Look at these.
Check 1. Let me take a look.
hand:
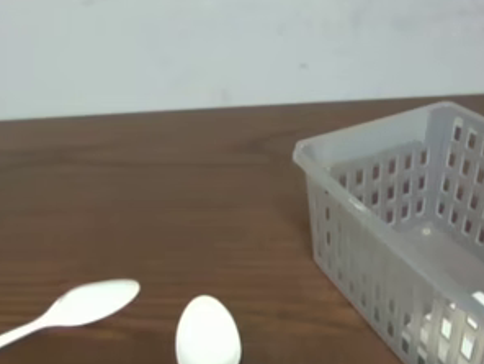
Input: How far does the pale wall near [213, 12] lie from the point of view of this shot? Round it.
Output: Around 22 inches.
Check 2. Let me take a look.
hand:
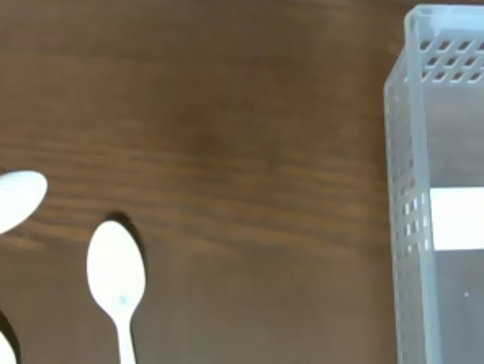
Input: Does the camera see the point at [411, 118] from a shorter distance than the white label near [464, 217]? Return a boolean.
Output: True
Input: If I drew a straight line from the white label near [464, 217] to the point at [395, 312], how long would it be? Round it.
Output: Around 3 inches.
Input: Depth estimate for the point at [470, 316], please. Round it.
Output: Around 14 inches.
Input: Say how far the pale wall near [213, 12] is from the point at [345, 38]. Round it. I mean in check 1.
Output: Around 6 inches.
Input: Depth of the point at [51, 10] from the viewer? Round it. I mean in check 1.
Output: Around 23 inches.
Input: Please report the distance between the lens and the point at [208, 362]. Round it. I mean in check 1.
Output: Around 12 inches.
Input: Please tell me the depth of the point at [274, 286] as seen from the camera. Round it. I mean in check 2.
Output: Around 14 inches.
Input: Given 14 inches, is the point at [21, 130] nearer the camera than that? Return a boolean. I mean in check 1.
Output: False
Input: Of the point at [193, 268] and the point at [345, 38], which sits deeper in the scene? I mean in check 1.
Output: The point at [345, 38].
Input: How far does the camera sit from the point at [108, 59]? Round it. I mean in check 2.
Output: Around 16 inches.
